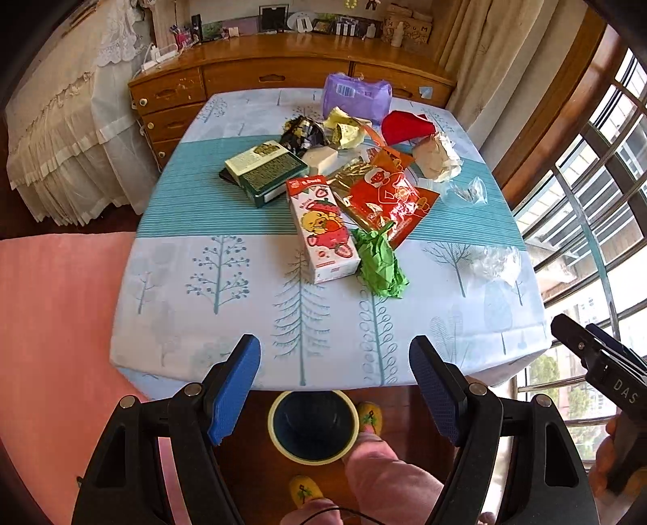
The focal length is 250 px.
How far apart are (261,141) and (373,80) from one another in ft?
1.652

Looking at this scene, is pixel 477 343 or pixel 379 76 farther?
pixel 379 76

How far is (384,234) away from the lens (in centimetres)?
25.8

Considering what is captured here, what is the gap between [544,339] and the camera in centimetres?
27.2

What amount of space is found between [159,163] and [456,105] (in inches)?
50.13

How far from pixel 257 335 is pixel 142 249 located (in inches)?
8.64

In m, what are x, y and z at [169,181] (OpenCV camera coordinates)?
(-0.278, -0.163, 0.331)

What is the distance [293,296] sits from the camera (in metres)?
0.272

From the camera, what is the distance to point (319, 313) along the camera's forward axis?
26.6 cm

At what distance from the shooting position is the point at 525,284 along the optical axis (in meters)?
0.307

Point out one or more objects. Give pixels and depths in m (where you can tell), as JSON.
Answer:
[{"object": "strawberry carton", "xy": [324, 230], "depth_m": 0.262}, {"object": "pink rug", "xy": [52, 323]}, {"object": "wooden dresser", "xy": [283, 76], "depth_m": 0.590}, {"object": "red snack bag", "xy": [388, 198], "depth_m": 0.306}, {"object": "green box", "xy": [264, 170], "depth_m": 0.305}, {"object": "table", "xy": [182, 323], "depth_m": 0.246}]

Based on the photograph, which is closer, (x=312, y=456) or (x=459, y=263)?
(x=459, y=263)

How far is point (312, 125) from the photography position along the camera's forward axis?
12.34 inches

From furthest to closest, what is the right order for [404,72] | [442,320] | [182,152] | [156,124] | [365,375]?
1. [156,124]
2. [404,72]
3. [182,152]
4. [442,320]
5. [365,375]

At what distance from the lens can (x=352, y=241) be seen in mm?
261

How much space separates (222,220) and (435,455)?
41.12 inches

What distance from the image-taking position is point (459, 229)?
0.333 m

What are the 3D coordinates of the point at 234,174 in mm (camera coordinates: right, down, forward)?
(-137, -141, 300)
